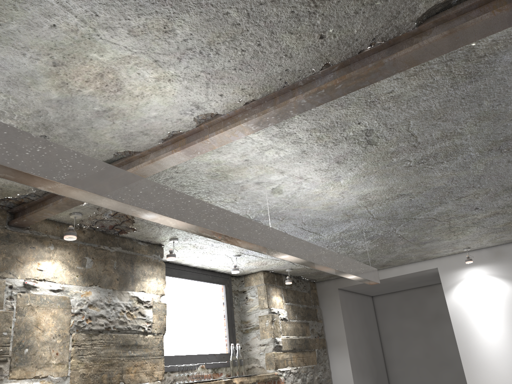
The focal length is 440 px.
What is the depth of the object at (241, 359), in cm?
424.4
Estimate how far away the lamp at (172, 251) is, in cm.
352.0
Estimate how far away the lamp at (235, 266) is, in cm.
421.6
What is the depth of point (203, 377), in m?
3.793
